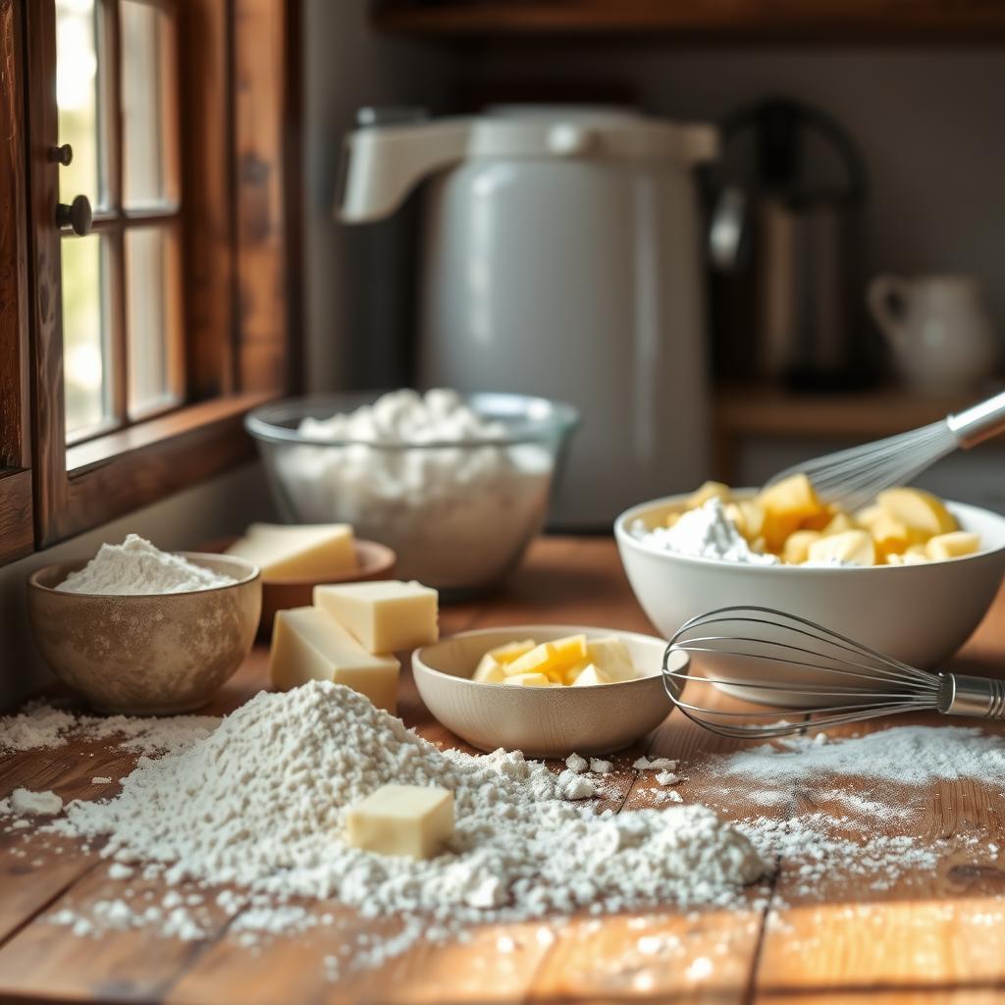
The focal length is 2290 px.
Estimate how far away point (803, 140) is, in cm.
229.6
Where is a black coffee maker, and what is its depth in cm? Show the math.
Position in the image: (787, 249)
Endpoints: (781, 98), (793, 388)
Size in the image = √((793 - 781)² + (388 - 98)²) = 290 px
Physical size ≈ 27.9 cm
Depth = focal length · physical size / size in the image = 2290 · 27.9 / 290 = 220.3 cm
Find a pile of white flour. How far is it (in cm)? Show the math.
Position in the image: (348, 757)
Endpoints: (68, 807), (761, 872)
Size in the image = √((761 - 68)² + (872 - 807)²) = 696 px
Physical size ≈ 33.7 cm
Depth = focal length · physical size / size in the image = 2290 · 33.7 / 696 = 110.9 cm
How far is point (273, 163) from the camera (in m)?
1.673
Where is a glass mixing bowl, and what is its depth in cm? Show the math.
Position in the image: (422, 484)
Endpoints: (265, 468), (549, 499)
Size in the image = √((549 - 265)² + (499 - 468)²) = 286 px
Physical size ≈ 18.8 cm
Depth = focal length · physical size / size in the image = 2290 · 18.8 / 286 = 150.5 cm
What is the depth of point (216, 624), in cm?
126.4
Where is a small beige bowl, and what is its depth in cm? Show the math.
Position in the image: (541, 706)
Endpoints: (416, 685), (671, 708)
Size in the image = √((671 - 416)² + (708 - 685)²) = 256 px
Physical size ≈ 13.6 cm
Depth = focal length · physical size / size in the image = 2290 · 13.6 / 256 = 121.7 cm
